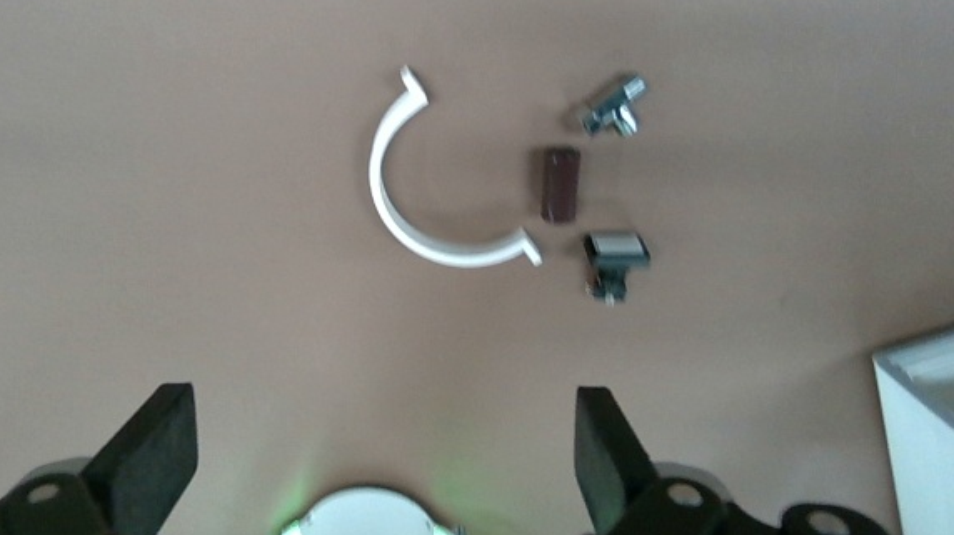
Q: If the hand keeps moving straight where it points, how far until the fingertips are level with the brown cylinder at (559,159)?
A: 368mm
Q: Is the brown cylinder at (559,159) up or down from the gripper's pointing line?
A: up
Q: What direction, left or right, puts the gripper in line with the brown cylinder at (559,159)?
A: right
